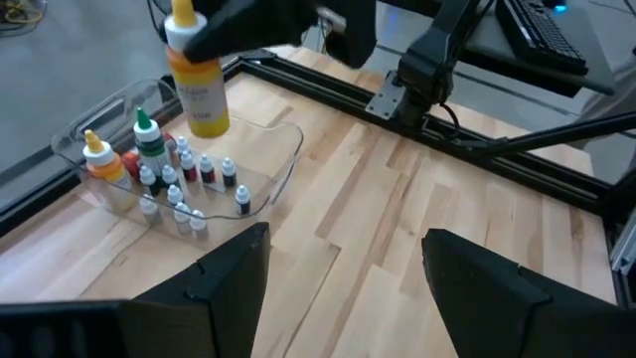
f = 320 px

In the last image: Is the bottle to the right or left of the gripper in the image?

Left

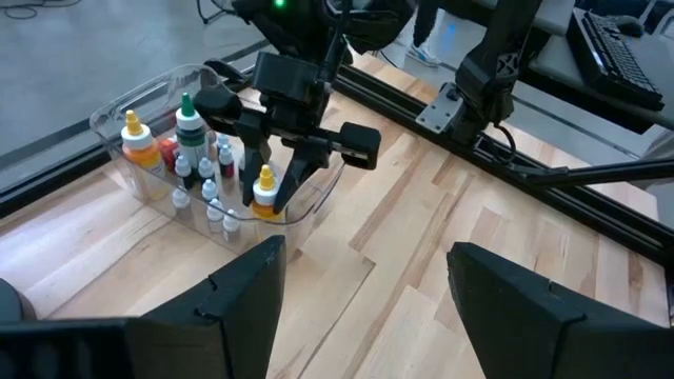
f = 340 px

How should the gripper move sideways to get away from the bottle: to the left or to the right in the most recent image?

Right

